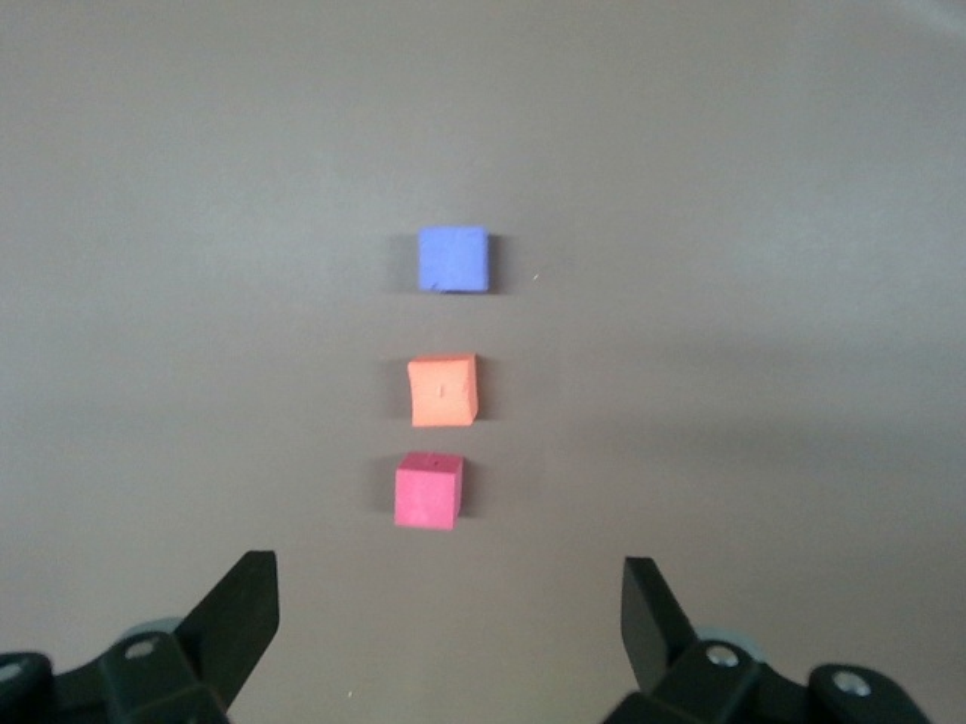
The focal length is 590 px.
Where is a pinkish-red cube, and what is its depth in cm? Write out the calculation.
Location: (427, 475)
Edge pixels: (425, 526), (430, 453)
Size in pixels = √((430 − 425)² + (526 − 453)²) = 73 px
True size ≈ 7.7 cm
Depth = focal length × true size ÷ size in pixels = 590 × 7.7 ÷ 73 = 62.2 cm
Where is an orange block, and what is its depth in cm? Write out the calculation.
Location: (441, 377)
Edge pixels: (441, 355), (445, 425)
Size in pixels = √((445 − 441)² + (425 − 355)²) = 70 px
True size ≈ 7.1 cm
Depth = focal length × true size ÷ size in pixels = 590 × 7.1 ÷ 70 = 59.8 cm
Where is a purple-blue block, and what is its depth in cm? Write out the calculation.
Location: (455, 252)
Edge pixels: (420, 259), (488, 259)
Size in pixels = 488 − 420 = 68 px
True size ≈ 6.4 cm
Depth = focal length × true size ÷ size in pixels = 590 × 6.4 ÷ 68 = 55.5 cm
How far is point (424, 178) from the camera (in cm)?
59.5
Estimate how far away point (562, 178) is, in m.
0.585
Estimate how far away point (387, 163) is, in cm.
59.6
